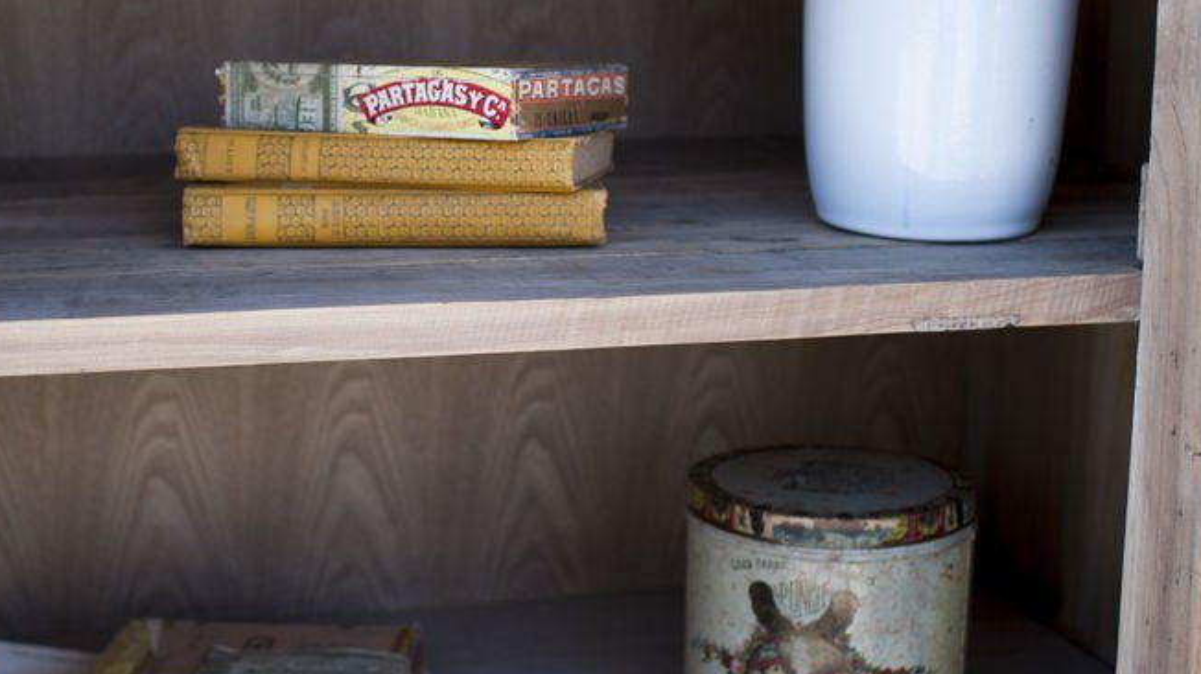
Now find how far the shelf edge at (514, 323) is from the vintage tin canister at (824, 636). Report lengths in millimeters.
The distance is about 298 mm.

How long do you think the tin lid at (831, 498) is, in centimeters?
Best guess, 15.8 cm.

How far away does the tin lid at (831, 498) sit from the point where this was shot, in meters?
1.705 m or so.

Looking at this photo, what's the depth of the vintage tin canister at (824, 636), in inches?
Its depth is about 66.0 in.

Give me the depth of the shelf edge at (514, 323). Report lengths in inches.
Its depth is about 58.9 in.

